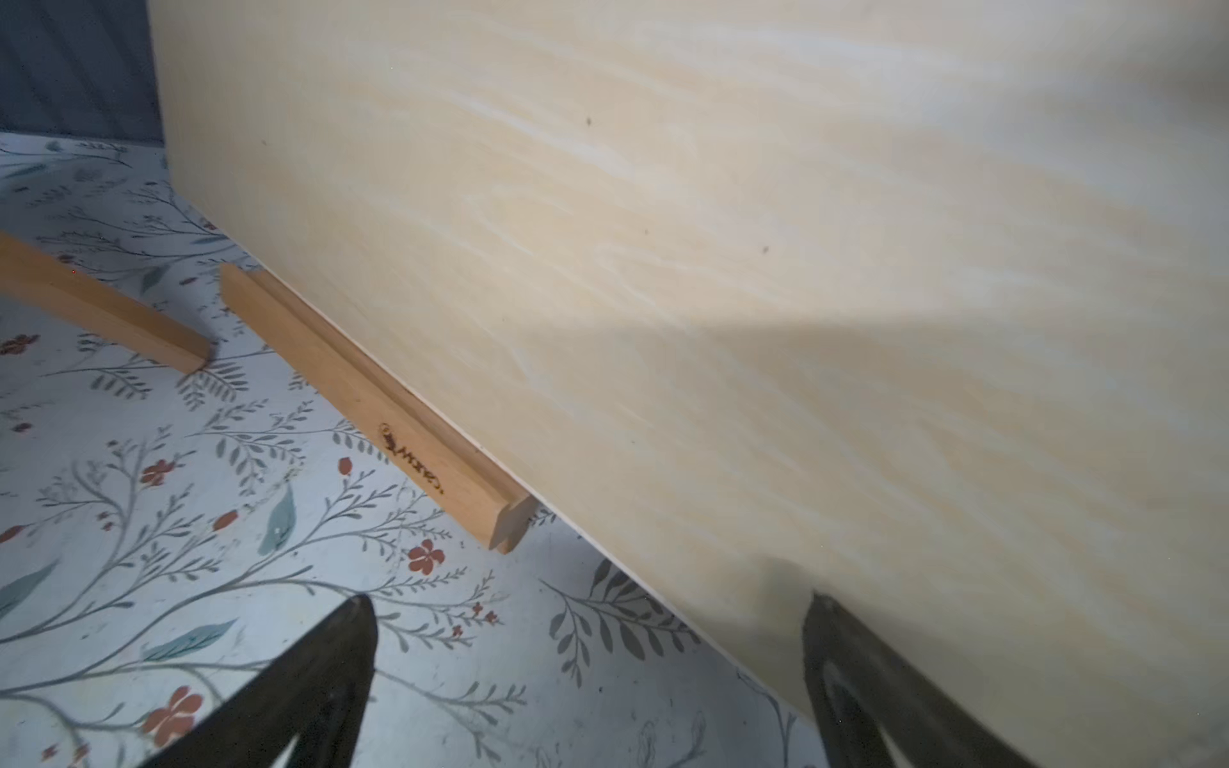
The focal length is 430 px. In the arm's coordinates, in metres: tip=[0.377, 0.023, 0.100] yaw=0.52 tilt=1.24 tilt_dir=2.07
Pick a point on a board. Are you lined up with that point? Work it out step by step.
Board: pixel (795, 273)
Spot straight below the gripper: (576, 706)
Gap right in the image ≈ 0.035 m
Gap up in the image ≈ 0.045 m
Image right, in the arm's axes = (cos(yaw), sin(yaw)) = (cos(0.52), sin(0.52)) = (0.868, 0.497)
Image up, in the arm's axes = (-sin(yaw), cos(yaw)) = (-0.497, 0.868)
Move = gap right × image right + gap up × image up = 0.035 × (0.868, 0.497) + 0.045 × (-0.497, 0.868) = (0.008, 0.056) m
New position = tip + move = (0.377, 0.023) + (0.008, 0.056) = (0.385, 0.079) m
Distance to move = √(0.008² + 0.056²) = 0.057 m
Lined up (within 0.02 m)? 0.057 ≥ 0.02, so no
